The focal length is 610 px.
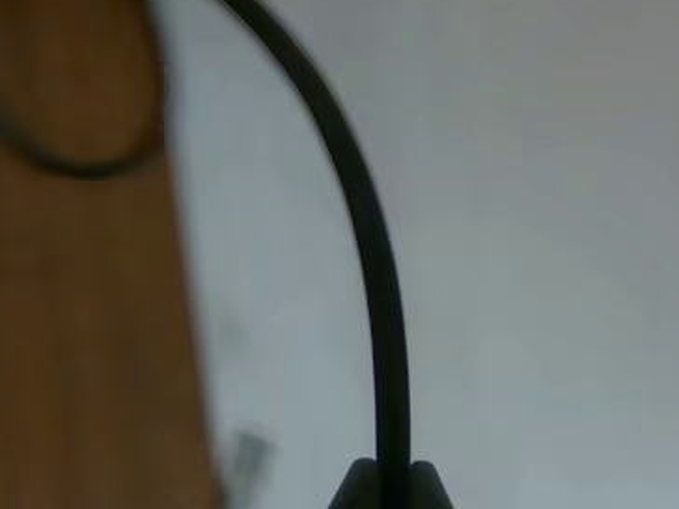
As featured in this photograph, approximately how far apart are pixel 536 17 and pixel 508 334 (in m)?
0.14

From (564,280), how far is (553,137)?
2.53 inches

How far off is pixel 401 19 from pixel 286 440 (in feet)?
0.80

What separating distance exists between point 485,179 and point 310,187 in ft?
0.32

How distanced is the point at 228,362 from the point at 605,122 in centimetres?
25.6

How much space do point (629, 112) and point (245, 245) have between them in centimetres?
21.8

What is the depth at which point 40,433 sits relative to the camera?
0.30 meters

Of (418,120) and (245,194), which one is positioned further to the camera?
(245,194)

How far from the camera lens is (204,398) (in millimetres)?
387

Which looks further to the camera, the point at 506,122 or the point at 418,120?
the point at 418,120

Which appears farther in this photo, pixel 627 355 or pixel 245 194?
pixel 245 194

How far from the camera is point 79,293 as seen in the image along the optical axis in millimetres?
323

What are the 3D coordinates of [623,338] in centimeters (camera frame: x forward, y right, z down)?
(25.4, 12.5, 3.7)

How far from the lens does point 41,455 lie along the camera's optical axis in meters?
0.30

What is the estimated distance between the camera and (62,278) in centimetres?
31.6

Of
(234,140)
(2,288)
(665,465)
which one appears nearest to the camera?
(665,465)

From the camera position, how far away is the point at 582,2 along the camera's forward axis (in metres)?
0.25

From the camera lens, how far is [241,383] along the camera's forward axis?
378 millimetres

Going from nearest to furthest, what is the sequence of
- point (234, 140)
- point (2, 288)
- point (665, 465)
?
point (665, 465), point (2, 288), point (234, 140)

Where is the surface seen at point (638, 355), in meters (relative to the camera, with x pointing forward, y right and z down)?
(0.251, 0.131, 0.044)

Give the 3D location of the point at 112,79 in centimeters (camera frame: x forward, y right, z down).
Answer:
(34.8, -12.2, -9.5)

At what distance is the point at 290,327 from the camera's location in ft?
1.15

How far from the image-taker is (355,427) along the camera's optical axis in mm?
335
